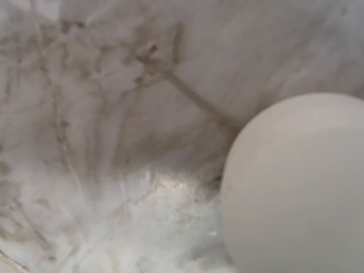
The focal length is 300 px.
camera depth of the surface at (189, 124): 80 millimetres.
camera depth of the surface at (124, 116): 82 millimetres.
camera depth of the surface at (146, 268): 103 millimetres.
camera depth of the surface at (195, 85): 76 millimetres.
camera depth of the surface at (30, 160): 93 millimetres.
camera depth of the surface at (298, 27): 68 millimetres.
